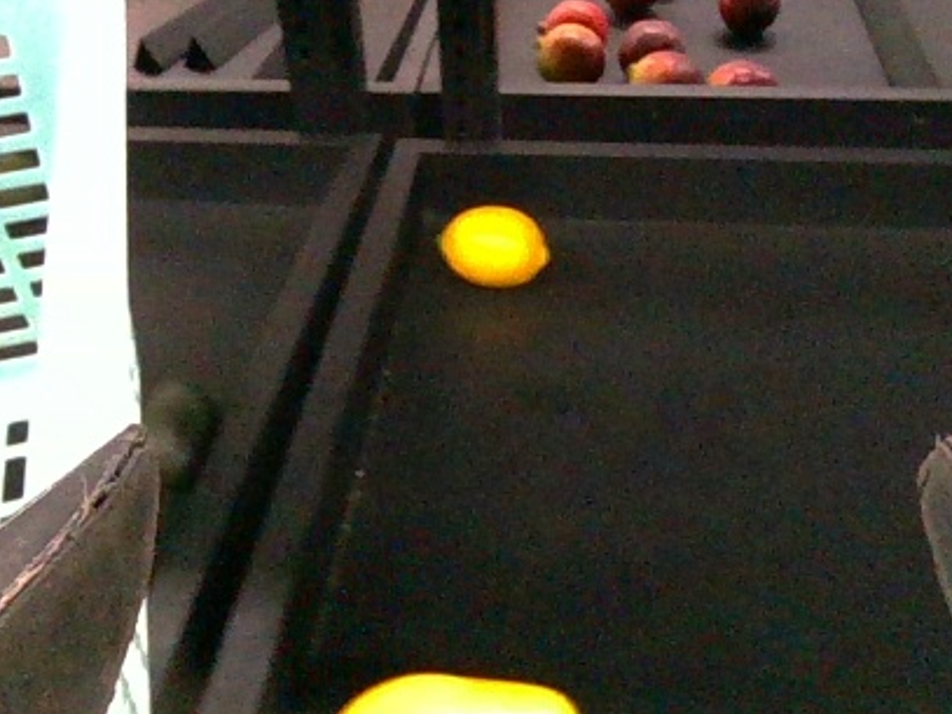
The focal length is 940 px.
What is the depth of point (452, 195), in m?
0.877
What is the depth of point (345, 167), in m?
0.837
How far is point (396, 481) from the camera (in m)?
0.597
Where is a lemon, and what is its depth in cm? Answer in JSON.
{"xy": [492, 246], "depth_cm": 77.4}
